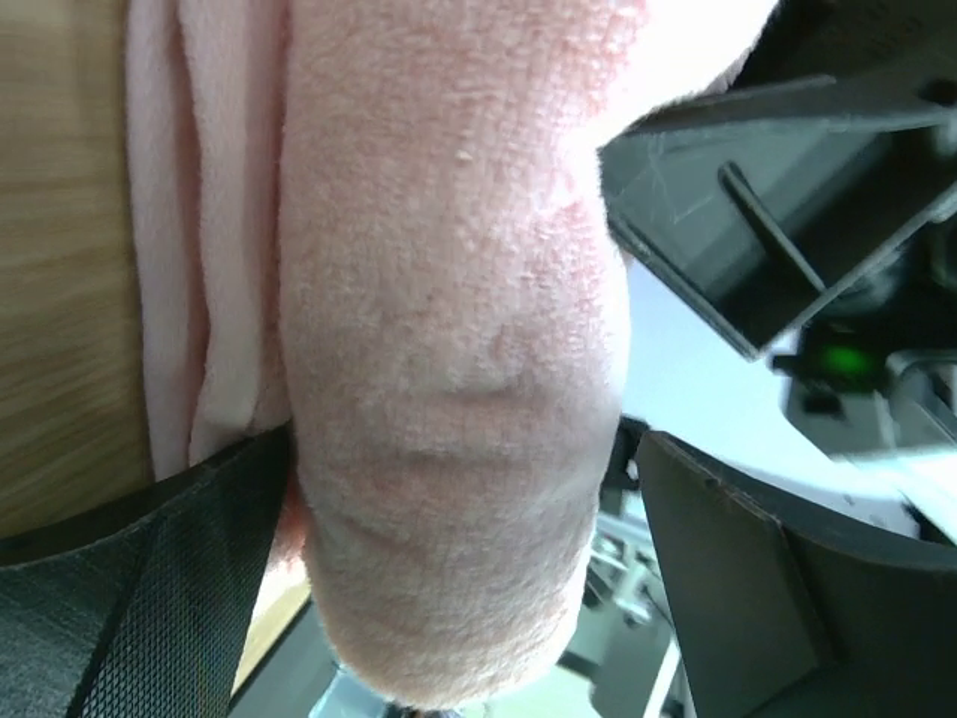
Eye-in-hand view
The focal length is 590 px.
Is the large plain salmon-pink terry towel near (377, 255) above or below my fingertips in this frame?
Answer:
above
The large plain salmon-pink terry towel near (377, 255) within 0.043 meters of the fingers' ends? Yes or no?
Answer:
no
